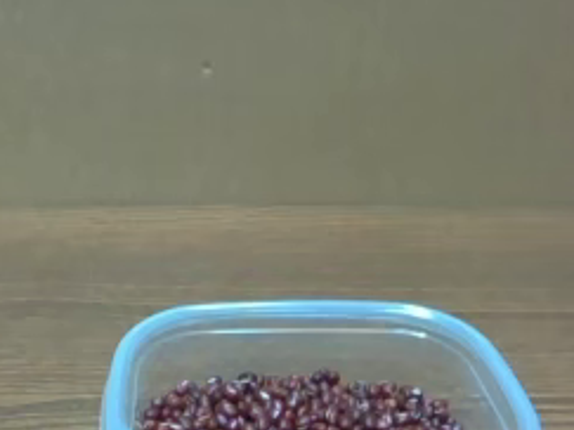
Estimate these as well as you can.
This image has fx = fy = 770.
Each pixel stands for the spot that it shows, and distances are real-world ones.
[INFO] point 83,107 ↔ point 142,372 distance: 12.8 in.
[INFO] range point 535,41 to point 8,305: 17.0 in.
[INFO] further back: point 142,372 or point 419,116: Point 419,116.
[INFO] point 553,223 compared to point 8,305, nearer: Point 8,305.
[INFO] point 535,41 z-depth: 24.2 in.
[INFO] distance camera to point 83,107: 23.2 in.
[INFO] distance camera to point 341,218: 24.2 in.
